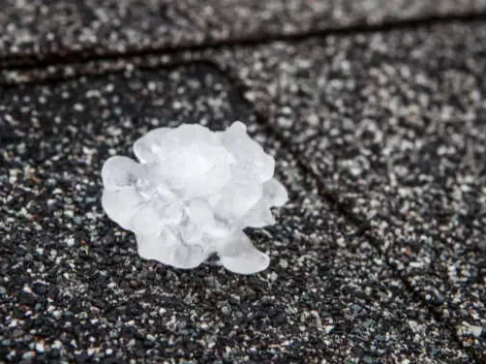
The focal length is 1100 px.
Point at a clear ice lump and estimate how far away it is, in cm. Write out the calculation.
Location: (195, 197)
Edges: (104, 183), (286, 202)
Size in pixels = √((286 - 104)² + (202 - 183)²) = 183 px
True size ≈ 3.8 cm
Depth = focal length · true size / size in pixels = 1100 · 3.8 / 183 = 22.8 cm
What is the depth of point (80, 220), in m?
0.235
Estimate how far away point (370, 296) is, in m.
0.233
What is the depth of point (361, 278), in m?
0.236
